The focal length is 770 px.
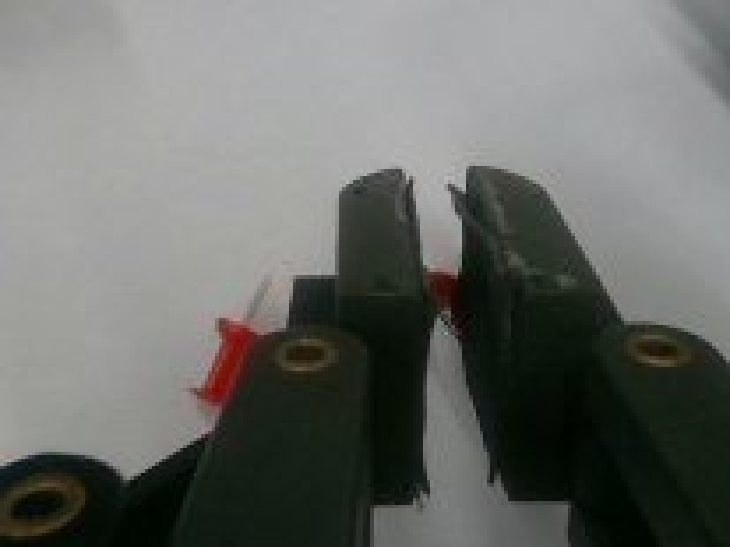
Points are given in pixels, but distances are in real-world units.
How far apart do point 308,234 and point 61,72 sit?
7.2 centimetres

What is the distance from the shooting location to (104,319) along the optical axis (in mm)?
137

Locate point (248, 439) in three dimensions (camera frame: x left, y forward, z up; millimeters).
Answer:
(9, 63, -13)

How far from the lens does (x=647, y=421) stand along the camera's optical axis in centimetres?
6.4

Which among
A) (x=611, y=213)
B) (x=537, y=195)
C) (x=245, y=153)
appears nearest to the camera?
(x=537, y=195)

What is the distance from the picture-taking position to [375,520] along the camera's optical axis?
0.369 feet

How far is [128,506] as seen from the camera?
0.202ft

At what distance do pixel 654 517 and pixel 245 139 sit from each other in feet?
0.348

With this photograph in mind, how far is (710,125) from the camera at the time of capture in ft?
0.411

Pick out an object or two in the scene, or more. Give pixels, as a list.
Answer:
- red push pin (439, 294)

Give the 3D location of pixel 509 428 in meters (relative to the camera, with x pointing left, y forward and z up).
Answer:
(-0.015, 0.082, -0.017)

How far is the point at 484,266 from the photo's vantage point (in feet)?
0.294

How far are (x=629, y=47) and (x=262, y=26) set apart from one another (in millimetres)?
72

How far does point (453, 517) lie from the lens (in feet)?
0.362

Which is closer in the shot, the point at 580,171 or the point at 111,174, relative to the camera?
the point at 580,171

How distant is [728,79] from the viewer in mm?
128

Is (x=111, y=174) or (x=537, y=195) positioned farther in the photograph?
(x=111, y=174)

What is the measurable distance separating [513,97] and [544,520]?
2.84 inches
